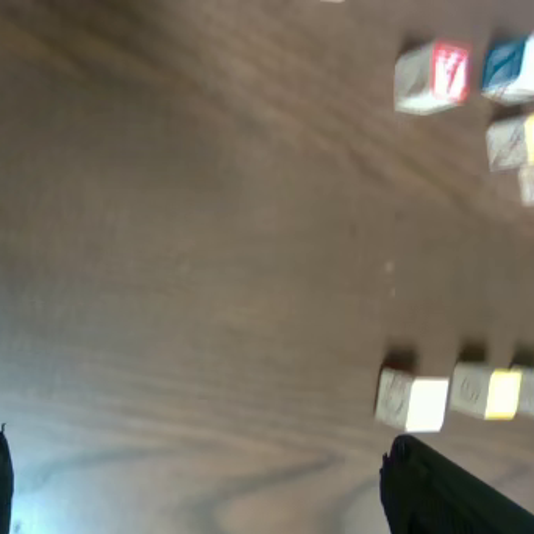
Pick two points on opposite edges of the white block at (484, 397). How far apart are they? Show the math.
Physical size ≈ 3.5 cm
Edges: (482, 417), (488, 366)
Size in pixels = sqrt((488 - 482)^2 + (417 - 366)^2) = 51 px
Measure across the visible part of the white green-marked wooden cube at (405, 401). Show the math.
Physical size ≈ 4.1 cm
Edges: (378, 397), (445, 408)
Size in pixels = sqrt((445 - 378)^2 + (408 - 397)^2) = 68 px
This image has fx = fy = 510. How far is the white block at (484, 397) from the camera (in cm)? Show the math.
Depth = focal length * physical size / size in pixels = 510 * 3.5 / 51 = 35.0 cm
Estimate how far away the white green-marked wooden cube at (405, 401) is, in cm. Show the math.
Depth = focal length * physical size / size in pixels = 510 * 4.1 / 68 = 30.8 cm
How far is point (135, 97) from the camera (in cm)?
25.8
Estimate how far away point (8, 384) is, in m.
0.24
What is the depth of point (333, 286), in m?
0.32
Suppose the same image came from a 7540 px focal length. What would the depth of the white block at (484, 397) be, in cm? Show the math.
Depth = focal length * physical size / size in pixels = 7540 * 3.5 / 51 = 517.5 cm
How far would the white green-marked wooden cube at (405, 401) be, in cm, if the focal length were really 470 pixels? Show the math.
Depth = focal length * physical size / size in pixels = 470 * 4.1 / 68 = 28.3 cm
